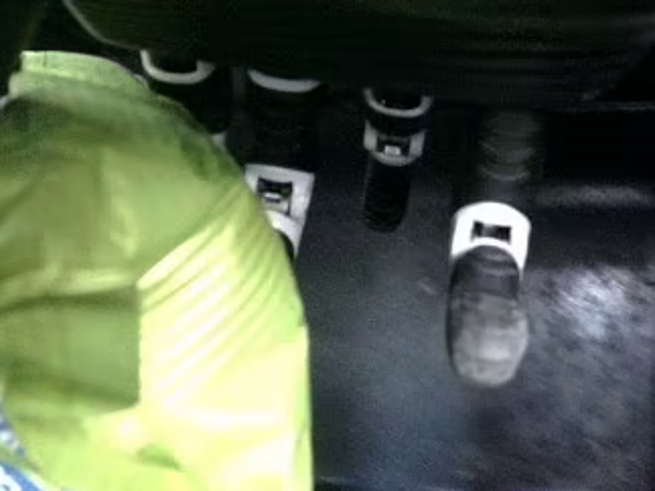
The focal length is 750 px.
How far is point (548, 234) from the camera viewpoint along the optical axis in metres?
0.310

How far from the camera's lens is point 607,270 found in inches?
11.87

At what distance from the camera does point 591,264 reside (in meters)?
0.304

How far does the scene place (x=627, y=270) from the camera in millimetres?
299

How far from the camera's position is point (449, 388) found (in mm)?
309

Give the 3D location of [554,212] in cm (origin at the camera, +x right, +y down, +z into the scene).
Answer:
(9.6, -1.4, 31.1)

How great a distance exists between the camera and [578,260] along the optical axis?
1.002ft

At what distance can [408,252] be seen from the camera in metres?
0.320

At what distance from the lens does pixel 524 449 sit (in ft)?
0.976

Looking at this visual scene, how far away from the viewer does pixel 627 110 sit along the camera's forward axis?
297mm
